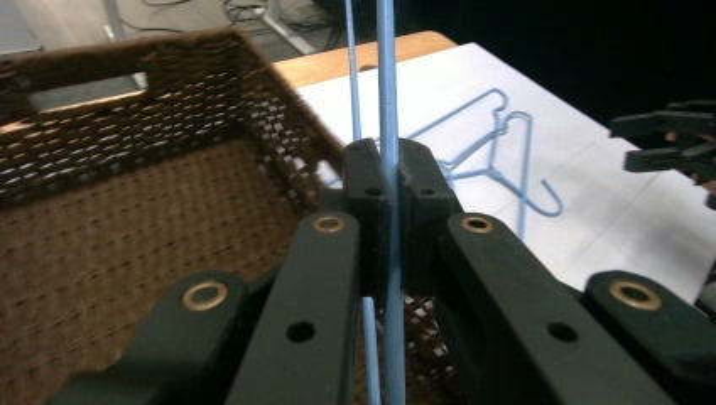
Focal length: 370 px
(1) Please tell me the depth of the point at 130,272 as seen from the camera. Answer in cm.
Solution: 28.7 cm.
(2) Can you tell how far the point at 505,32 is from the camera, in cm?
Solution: 130.1 cm.
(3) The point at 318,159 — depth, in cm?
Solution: 30.0 cm.
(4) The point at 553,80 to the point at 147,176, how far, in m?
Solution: 1.257 m.
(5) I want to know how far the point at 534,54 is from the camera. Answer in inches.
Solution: 48.5 in.
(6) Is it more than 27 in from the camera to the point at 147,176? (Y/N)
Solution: N.
